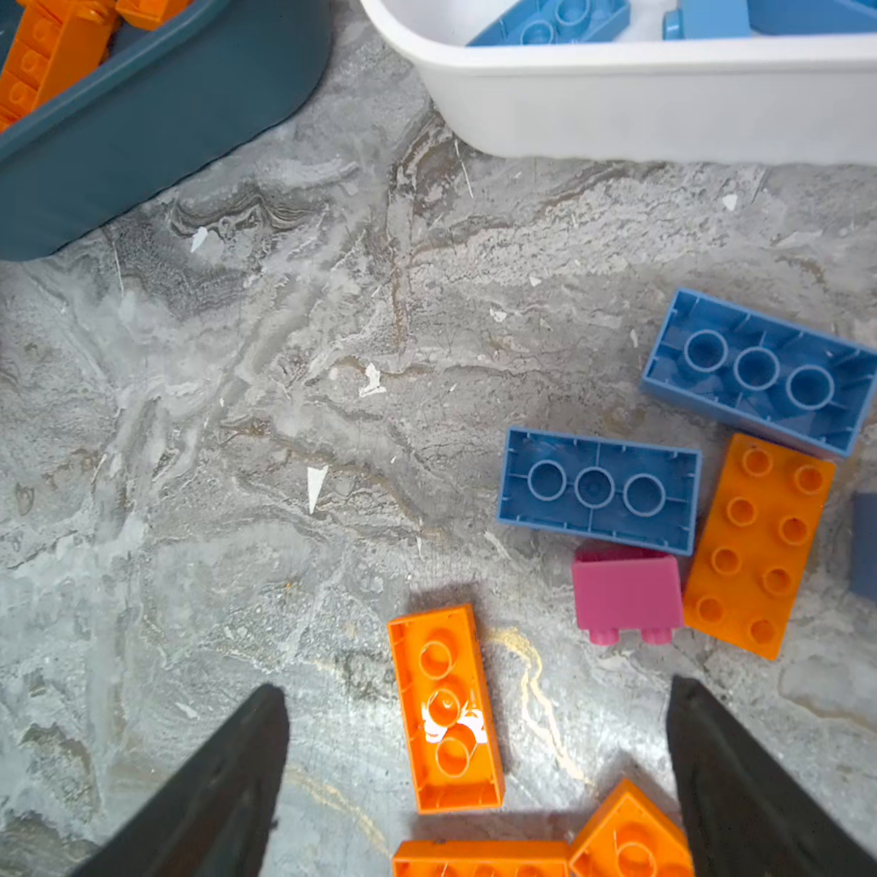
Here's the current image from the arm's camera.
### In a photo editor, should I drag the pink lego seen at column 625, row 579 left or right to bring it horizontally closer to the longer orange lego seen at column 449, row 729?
Left.

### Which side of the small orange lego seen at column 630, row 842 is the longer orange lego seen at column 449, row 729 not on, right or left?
Right.

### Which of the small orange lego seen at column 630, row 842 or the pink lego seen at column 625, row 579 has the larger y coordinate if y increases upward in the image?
The pink lego.

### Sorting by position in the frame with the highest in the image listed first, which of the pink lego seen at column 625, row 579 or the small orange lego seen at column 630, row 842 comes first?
The pink lego.

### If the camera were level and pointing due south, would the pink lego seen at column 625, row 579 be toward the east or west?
West.

